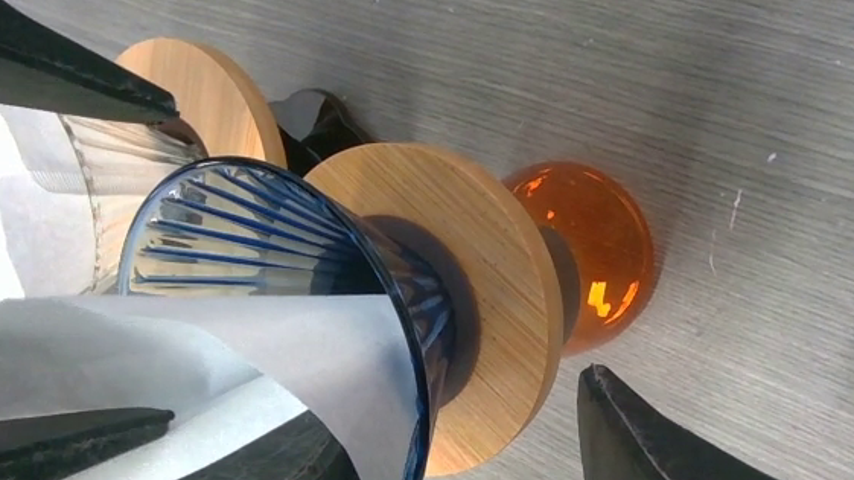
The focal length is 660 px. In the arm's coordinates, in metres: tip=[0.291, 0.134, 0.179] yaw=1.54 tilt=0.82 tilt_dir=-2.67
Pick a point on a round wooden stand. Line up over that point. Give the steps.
Round wooden stand: pixel (224, 107)
Spot straight below the gripper: (535, 346)
Offset right in the image ≈ -0.159 m
Offset up in the image ≈ 0.072 m
Image right, in the arm's axes = (cos(yaw), sin(yaw)) = (cos(1.54), sin(1.54)) = (0.031, 1.000)
Image up, in the arm's axes = (-sin(yaw), cos(yaw)) = (-1.000, 0.031)
Move = offset right × image right + offset up × image up = -0.159 × (0.031, 1.000) + 0.072 × (-1.000, 0.031) = (-0.077, -0.157) m
New position = tip + move = (0.291, 0.134) + (-0.077, -0.157) = (0.214, -0.023) m
Length of the move = √((-0.077)² + (-0.157)²) = 0.175 m
Already lined up (within 0.02 m)? 0.175 ≥ 0.02, so no
